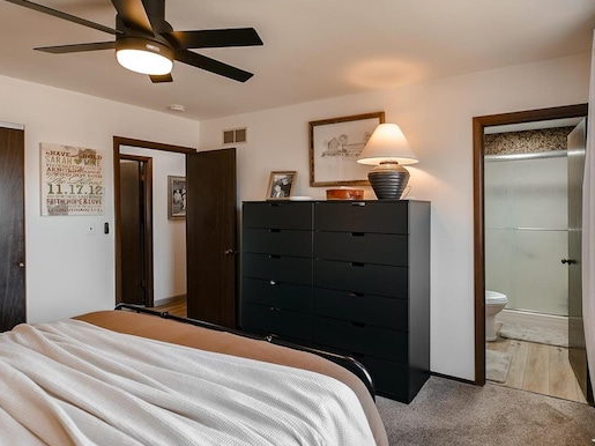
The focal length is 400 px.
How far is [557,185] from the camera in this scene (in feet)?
13.7

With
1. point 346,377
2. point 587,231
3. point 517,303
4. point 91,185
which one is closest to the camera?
point 346,377

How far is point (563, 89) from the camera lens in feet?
8.49

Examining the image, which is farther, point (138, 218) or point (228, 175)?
point (138, 218)

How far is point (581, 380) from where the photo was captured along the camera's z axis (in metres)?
2.74

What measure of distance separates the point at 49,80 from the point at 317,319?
2.82 metres

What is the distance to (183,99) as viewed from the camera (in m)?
3.72

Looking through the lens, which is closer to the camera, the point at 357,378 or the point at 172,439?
the point at 172,439

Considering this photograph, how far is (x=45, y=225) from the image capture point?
11.0ft

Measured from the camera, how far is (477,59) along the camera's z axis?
8.68ft

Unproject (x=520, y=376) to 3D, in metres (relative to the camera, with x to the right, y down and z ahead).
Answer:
(1.76, 1.21, 3.05)

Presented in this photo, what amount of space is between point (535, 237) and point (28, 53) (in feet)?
16.1

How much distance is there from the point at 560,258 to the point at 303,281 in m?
2.96

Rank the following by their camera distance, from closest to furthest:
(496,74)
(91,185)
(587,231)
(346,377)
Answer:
(346,377) → (587,231) → (496,74) → (91,185)

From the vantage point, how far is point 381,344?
2.81 m

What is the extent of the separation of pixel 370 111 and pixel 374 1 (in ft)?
4.83

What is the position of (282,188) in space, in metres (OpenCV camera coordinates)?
(-0.14, -0.33, 3.90)

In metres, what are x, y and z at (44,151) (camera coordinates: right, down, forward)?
(-2.05, -0.58, 3.34)

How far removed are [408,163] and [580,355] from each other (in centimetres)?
186

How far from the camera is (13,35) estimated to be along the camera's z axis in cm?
240

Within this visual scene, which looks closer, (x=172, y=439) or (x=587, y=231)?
(x=172, y=439)

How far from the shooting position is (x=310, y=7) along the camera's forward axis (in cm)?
201

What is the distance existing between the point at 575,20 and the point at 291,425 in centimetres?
244
